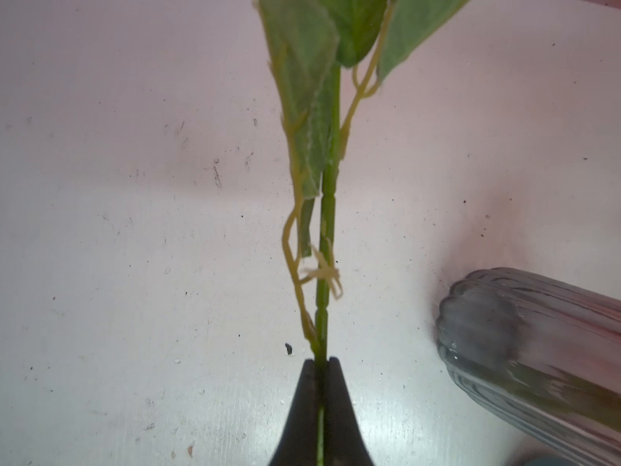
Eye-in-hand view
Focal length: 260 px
Operator: How far do you reckon the spot at pixel <550, 381> is from the spot at pixel <254, 219>?
A. 207 millimeters
B. 420 millimeters
C. 102 millimeters
Robot: A.
Operator: Which is farther out, the spot at pixel <224, 72> or the spot at pixel <550, 381>?
A. the spot at pixel <550, 381>
B. the spot at pixel <224, 72>
Robot: B.
Operator: Who's closer to the camera, the spot at pixel <602, 345> or the spot at pixel <261, 252>?
A. the spot at pixel <261, 252>
B. the spot at pixel <602, 345>
Robot: B.
